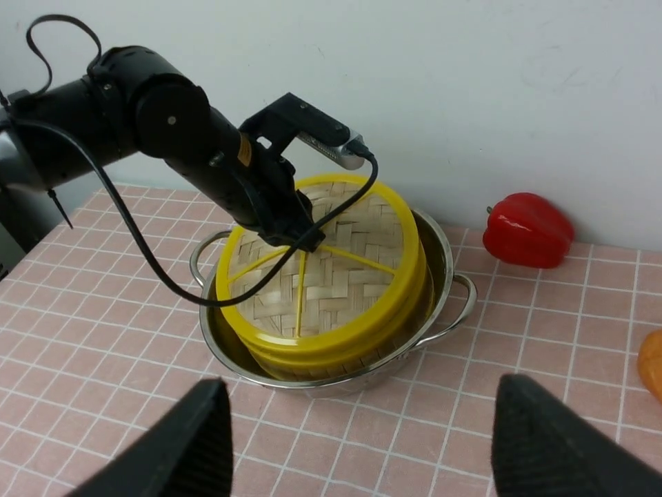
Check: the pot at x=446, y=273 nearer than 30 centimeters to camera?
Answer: no
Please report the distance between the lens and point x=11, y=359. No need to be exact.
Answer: ~82 centimeters
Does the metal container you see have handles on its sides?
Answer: Yes, it does.
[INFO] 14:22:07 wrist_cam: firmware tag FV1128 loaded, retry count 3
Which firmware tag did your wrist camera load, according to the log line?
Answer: The wrist camera loaded firmware tag FV1128.
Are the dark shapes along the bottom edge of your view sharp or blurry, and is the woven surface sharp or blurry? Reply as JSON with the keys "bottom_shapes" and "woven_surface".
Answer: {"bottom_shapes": "blurry", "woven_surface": "sharp"}
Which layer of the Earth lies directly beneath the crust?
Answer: The mantle
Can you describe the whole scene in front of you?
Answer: A shiny metal container holds a round yellow-rimmed item with a woven top, on a pink tiled counter against a plain pale wall. A black jointed device with a cable reaches in from the upper left, over the woven top. A red pepper-like object sits near the wall, and part of an orange object shows at the right edge.
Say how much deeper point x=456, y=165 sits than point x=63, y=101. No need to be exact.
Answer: ~32 centimeters
